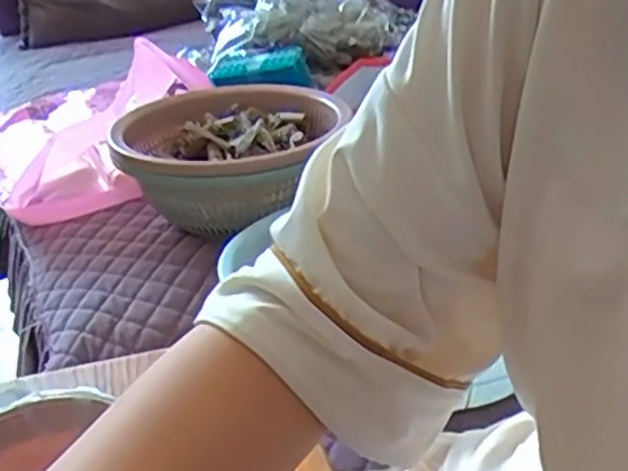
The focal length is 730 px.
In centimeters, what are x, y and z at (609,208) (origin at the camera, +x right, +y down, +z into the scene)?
(9.8, -0.9, 24.9)

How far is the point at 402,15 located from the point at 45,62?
778 mm

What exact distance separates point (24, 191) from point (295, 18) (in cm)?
49.5

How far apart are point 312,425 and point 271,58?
31.95 inches

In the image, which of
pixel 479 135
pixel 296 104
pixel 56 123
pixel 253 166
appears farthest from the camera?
pixel 56 123

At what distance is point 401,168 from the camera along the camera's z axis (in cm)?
27.4

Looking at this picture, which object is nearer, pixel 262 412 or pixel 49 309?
pixel 262 412

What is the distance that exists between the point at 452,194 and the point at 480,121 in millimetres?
28

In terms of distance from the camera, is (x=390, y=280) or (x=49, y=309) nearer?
(x=390, y=280)

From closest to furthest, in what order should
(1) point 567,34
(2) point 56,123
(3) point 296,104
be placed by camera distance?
(1) point 567,34 < (3) point 296,104 < (2) point 56,123

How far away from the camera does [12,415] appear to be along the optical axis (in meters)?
0.383

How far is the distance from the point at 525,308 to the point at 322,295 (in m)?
0.078

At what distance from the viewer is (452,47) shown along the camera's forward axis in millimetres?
262

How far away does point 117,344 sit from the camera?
74.1cm

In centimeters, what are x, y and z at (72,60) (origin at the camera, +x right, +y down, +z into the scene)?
(-49.6, -35.9, 148.0)

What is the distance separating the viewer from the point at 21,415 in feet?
1.267

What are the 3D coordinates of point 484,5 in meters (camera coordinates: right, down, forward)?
(0.059, -0.080, 0.257)

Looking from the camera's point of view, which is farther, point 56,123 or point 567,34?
point 56,123

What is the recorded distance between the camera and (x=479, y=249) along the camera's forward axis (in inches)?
11.17

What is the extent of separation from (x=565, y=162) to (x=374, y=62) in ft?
2.779

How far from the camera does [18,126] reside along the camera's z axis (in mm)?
1113

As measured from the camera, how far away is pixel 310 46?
109.5cm

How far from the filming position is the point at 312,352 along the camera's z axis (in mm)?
281
